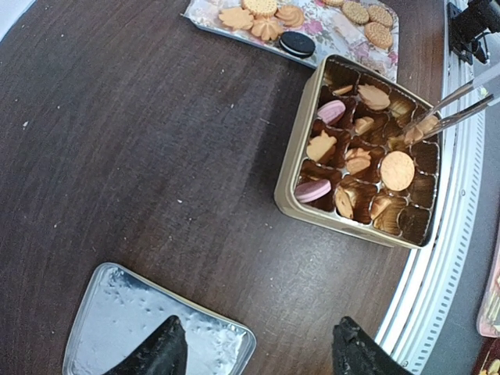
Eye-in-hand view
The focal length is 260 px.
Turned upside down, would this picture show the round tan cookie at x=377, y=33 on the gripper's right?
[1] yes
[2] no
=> 2
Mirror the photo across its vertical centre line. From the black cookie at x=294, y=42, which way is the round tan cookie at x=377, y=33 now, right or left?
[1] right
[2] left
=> 2
